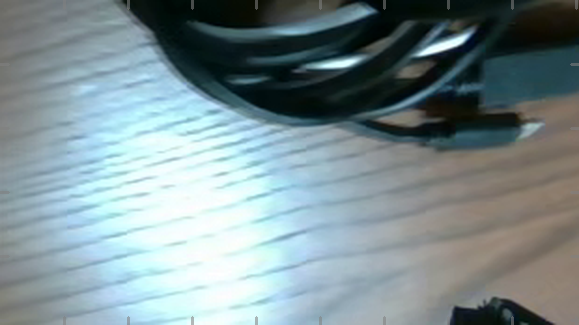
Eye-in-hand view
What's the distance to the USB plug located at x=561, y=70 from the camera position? 16.1 centimeters.
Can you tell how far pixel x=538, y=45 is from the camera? 16.1 centimeters.
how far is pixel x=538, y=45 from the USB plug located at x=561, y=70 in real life 0.8 centimeters.
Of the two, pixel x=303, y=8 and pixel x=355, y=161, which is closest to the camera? Pixel x=303, y=8.
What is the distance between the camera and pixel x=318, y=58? 12.5 centimeters.
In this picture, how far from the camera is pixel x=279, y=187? 17.0 centimeters.
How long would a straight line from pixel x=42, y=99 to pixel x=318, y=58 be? 6.7 centimeters.
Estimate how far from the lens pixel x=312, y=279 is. 18.9 centimeters.
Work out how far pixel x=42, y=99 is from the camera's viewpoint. 13.9 centimeters.
